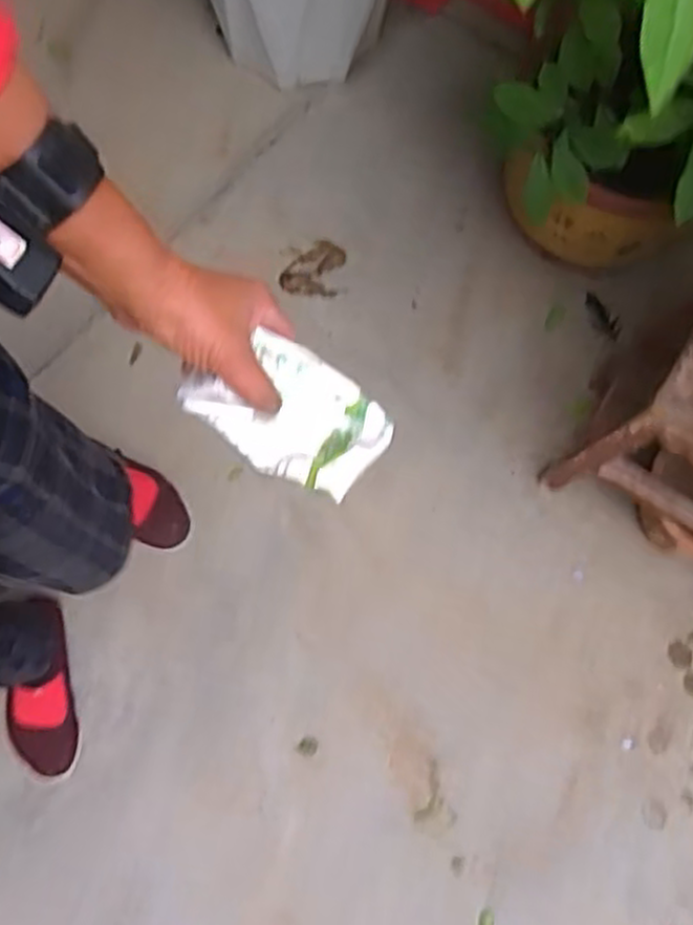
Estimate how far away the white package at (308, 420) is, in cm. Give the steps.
Opposite edges: (188, 375), (341, 503)
Physical size ~ 11.8 cm
Size in pixels = sqrt((341 - 188)**2 + (503 - 375)**2) = 199 px
Focal length ~ 830 px
Distance = focal length * physical size / size in pixels = 830 * 11.8 / 199 = 49.2 cm
